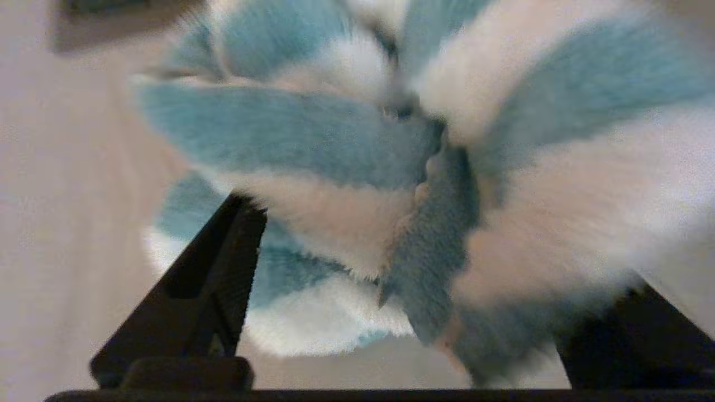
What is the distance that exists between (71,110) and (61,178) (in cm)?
6.6

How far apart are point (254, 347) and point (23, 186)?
7.69 inches

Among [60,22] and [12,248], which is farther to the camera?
[60,22]

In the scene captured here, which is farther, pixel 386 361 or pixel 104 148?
pixel 104 148

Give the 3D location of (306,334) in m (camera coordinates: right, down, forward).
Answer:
(-0.022, 0.055, 0.150)

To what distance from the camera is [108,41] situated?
0.309m

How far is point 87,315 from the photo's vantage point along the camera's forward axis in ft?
0.621

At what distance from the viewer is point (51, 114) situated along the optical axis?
0.266 meters

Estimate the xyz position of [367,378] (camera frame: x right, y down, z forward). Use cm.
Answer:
(0.4, 8.3, 17.0)

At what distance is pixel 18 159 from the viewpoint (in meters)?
0.244

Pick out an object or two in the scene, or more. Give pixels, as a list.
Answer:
- fluffy teal-and-white cloth (347, 146)

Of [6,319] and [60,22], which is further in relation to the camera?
[60,22]

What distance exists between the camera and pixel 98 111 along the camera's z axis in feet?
0.876

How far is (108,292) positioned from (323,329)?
0.432ft

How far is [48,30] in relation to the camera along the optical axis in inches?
12.52

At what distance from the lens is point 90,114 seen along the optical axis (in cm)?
26.6

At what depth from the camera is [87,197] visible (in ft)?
0.746

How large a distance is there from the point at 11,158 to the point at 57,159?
0.032 m
